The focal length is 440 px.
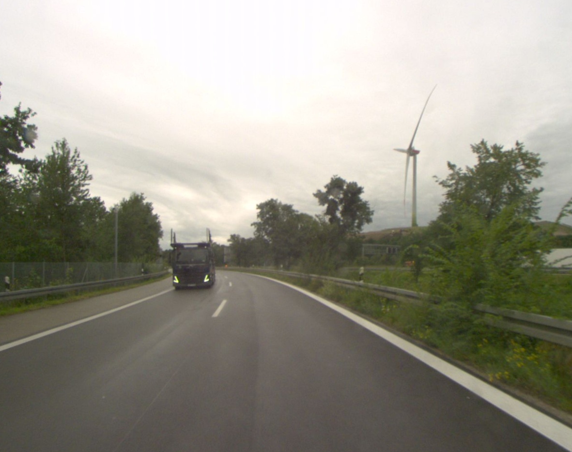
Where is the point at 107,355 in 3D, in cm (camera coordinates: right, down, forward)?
(-344, 247, 804)

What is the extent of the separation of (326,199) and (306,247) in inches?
722

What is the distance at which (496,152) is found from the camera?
1127 inches

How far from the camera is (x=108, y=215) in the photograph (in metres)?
63.0

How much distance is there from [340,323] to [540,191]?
977 inches

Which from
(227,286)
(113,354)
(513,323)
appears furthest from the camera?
(227,286)

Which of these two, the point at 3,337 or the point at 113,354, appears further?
the point at 3,337

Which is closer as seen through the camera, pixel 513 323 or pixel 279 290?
pixel 513 323

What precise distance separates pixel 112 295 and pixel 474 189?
2362 cm

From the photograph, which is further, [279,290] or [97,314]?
[279,290]

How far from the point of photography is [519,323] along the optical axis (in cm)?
601

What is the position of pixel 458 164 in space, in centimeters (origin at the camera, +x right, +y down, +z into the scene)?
(1217, -418, 3273)

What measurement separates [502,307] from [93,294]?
22.8 meters

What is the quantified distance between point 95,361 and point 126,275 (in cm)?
2992

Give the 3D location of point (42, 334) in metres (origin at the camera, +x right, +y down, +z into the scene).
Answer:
(-6.35, 2.80, 10.89)

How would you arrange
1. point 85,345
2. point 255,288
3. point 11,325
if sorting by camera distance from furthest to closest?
point 255,288
point 11,325
point 85,345

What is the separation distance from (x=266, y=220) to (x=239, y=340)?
225ft

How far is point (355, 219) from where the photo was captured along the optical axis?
1998 inches

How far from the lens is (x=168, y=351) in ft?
26.9

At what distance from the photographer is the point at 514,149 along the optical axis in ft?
90.8

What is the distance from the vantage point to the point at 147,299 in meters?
21.3

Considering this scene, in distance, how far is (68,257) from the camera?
3208 centimetres

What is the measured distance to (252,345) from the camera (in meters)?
8.54
